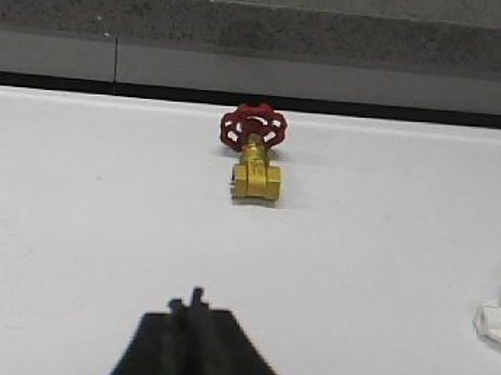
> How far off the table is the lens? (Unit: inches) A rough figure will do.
13
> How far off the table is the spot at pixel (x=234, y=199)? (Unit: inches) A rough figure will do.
0
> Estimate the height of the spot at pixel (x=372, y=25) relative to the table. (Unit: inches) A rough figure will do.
3
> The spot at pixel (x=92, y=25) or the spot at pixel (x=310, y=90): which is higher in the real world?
spot at pixel (x=92, y=25)
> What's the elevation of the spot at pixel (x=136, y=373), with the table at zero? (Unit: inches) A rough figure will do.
10
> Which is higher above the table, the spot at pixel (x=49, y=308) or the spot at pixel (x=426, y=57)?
spot at pixel (x=426, y=57)
